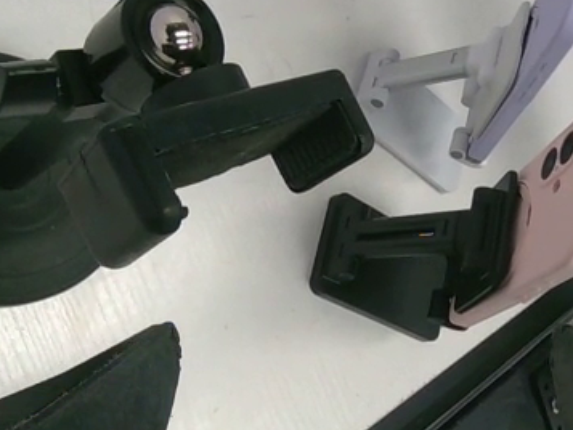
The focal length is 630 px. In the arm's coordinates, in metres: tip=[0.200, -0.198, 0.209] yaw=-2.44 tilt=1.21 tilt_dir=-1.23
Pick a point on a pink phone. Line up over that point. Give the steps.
Pink phone: pixel (562, 186)
Where the gripper would land: (76, 358)
Gap right in the picture ≈ 0.150 m
Gap up in the picture ≈ 0.077 m
Picture right, in the arm's axes = (cos(yaw), sin(yaw)) = (cos(-2.44), sin(-2.44)) = (-0.764, -0.645)
Picture up, in the arm's axes = (-sin(yaw), cos(yaw)) = (0.645, -0.764)
Move = gap right · picture right + gap up · picture up = 0.150 · (-0.764, -0.645) + 0.077 · (0.645, -0.764) = (-0.065, -0.156) m
New position = tip + move = (0.200, -0.198) + (-0.065, -0.156) = (0.135, -0.354) m
Length of the move = √((-0.065)² + (-0.156)²) = 0.169 m
Already lined up (within 0.02 m)? 0.169 ≥ 0.02, so no
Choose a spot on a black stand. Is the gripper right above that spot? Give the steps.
Black stand: pixel (408, 270)
Where the gripper would land: (76, 358)
Gap right in the picture ≈ 0.208 m
Gap up in the picture ≈ 0.065 m
Picture right, in the arm's axes = (cos(yaw), sin(yaw)) = (cos(-2.44), sin(-2.44)) = (-0.764, -0.645)
Picture up, in the arm's axes = (-sin(yaw), cos(yaw)) = (0.645, -0.764)
Move = gap right · picture right + gap up · picture up = 0.208 · (-0.764, -0.645) + 0.065 · (0.645, -0.764) = (-0.117, -0.184) m
New position = tip + move = (0.200, -0.198) + (-0.117, -0.184) = (0.083, -0.382) m
Length of the move = √((-0.117)² + (-0.184)²) = 0.218 m
Lined up (within 0.02 m)? 0.218 ≥ 0.02, so no
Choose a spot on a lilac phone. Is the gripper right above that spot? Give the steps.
Lilac phone: pixel (562, 7)
Where the gripper would land: (76, 358)
Gap right in the picture ≈ 0.155 m
Gap up in the picture ≈ 0.168 m
Picture right, in the arm's axes = (cos(yaw), sin(yaw)) = (cos(-2.44), sin(-2.44)) = (-0.764, -0.645)
Picture up, in the arm's axes = (-sin(yaw), cos(yaw)) = (0.645, -0.764)
Move = gap right · picture right + gap up · picture up = 0.155 · (-0.764, -0.645) + 0.168 · (0.645, -0.764) = (-0.010, -0.228) m
New position = tip + move = (0.200, -0.198) + (-0.010, -0.228) = (0.190, -0.426) m
Length of the move = √((-0.010)² + (-0.228)²) = 0.228 m
Lined up (within 0.02 m)? 0.228 ≥ 0.02, so no
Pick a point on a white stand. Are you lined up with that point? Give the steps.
White stand: pixel (416, 125)
Where the gripper would land: (76, 358)
Gap right in the picture ≈ 0.224 m
Gap up in the picture ≈ 0.176 m
Picture right, in the arm's axes = (cos(yaw), sin(yaw)) = (cos(-2.44), sin(-2.44)) = (-0.764, -0.645)
Picture up, in the arm's axes = (-sin(yaw), cos(yaw)) = (0.645, -0.764)
Move = gap right · picture right + gap up · picture up = 0.224 · (-0.764, -0.645) + 0.176 · (0.645, -0.764) = (-0.058, -0.279) m
New position = tip + move = (0.200, -0.198) + (-0.058, -0.279) = (0.142, -0.477) m
Length of the move = √((-0.058)² + (-0.279)²) = 0.285 m
Lined up (within 0.02 m)? 0.285 ≥ 0.02, so no
